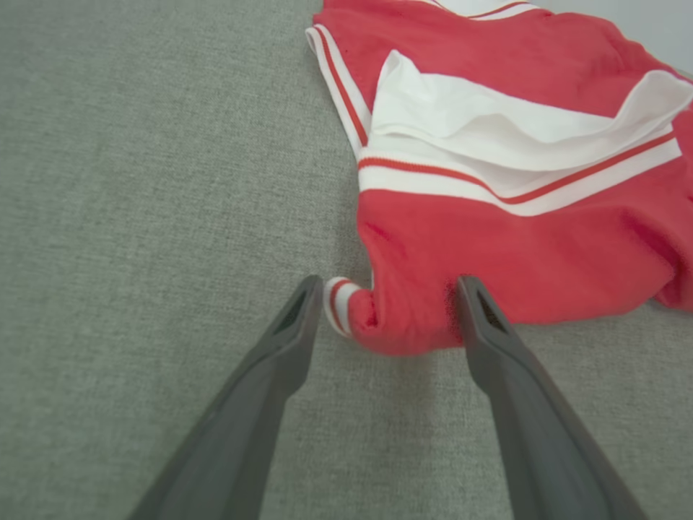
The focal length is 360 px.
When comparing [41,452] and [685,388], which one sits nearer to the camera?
[41,452]

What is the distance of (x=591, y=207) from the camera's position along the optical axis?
0.13 meters

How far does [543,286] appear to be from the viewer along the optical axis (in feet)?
0.38

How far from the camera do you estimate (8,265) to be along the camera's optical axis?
0.366 ft

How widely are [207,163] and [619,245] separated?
16.0 centimetres

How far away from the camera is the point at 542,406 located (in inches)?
2.41

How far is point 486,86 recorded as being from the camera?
0.17m

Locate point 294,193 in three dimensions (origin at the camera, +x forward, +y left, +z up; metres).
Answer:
(0.133, 0.019, 0.025)

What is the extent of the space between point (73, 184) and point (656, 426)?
0.743 feet

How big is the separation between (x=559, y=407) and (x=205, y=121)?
0.15 m

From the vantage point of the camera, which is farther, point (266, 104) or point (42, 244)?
point (266, 104)

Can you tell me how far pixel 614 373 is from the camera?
0.12 m

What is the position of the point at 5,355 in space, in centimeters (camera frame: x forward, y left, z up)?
(10.3, 9.4, -2.6)

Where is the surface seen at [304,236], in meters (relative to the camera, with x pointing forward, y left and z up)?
(0.126, 0.015, 0.008)

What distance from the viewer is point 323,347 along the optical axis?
11.3cm

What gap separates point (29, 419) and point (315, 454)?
76mm

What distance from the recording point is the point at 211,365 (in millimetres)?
109

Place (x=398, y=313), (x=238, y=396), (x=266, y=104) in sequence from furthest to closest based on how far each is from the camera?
1. (x=266, y=104)
2. (x=398, y=313)
3. (x=238, y=396)

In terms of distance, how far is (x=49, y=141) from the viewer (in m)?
0.13

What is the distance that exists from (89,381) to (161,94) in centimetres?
11.0

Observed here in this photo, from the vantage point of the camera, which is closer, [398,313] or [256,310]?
[398,313]

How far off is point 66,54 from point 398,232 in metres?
0.16

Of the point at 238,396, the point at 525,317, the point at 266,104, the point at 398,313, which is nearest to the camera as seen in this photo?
the point at 238,396
